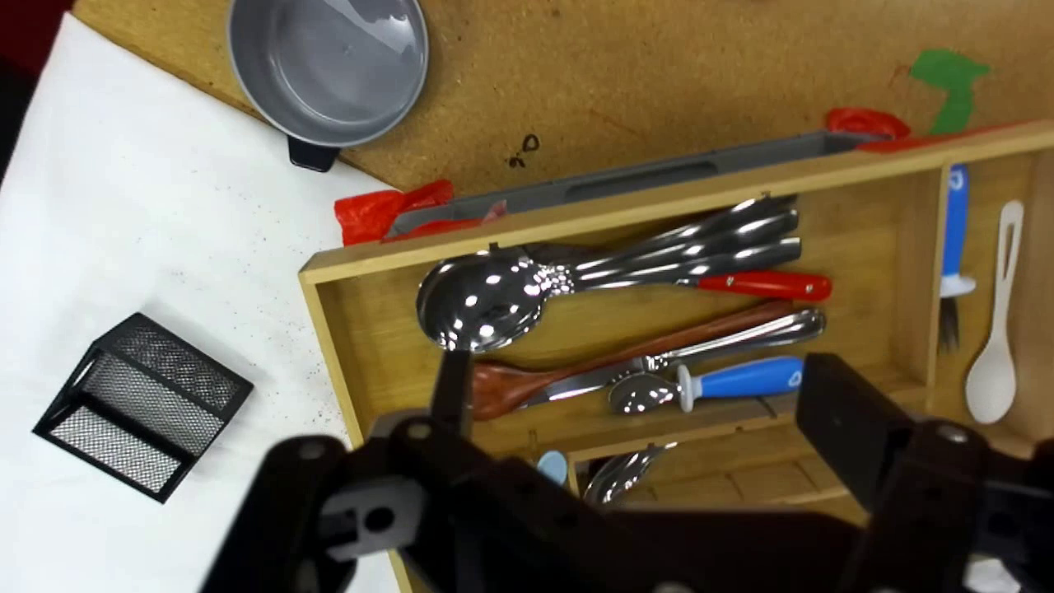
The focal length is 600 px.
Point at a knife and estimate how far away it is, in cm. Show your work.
Position in the image: (795, 328)
Edges: (523, 404), (824, 319)
Span in pixels = √((824 - 523)² + (404 - 319)²) = 313 px
Real span ≈ 19.8 cm
Depth = focal length · real span / span in pixels = 600 · 19.8 / 313 = 38.0 cm
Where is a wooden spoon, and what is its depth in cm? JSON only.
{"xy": [506, 384], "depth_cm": 37.5}
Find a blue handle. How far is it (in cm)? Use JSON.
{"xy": [957, 178], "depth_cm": 33.3}
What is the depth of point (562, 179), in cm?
46.3
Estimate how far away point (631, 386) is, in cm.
38.5
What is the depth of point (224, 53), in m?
0.43
